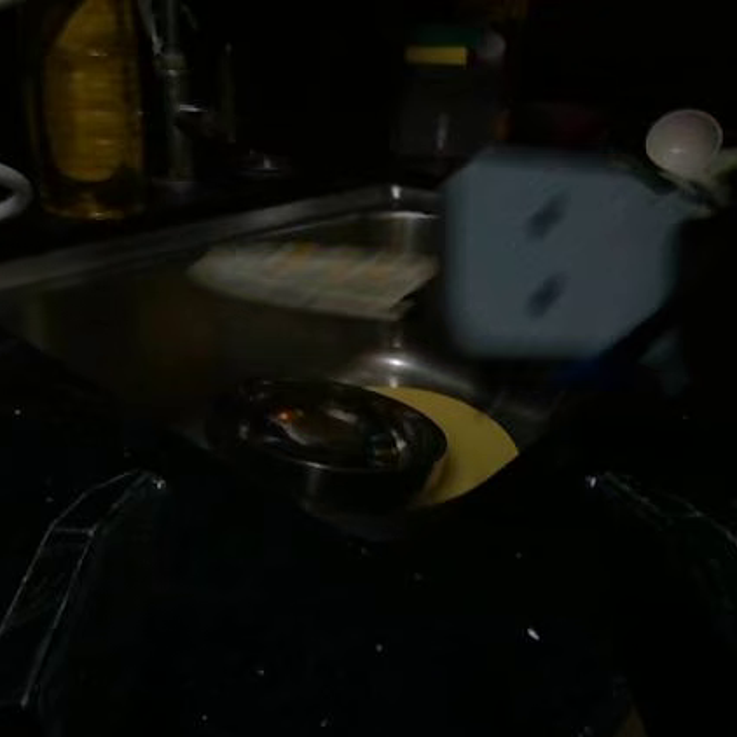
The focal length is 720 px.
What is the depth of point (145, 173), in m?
0.583
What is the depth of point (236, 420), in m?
0.515
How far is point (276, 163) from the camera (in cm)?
71.3
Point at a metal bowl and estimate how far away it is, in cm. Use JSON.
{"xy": [344, 446], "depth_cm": 50.8}
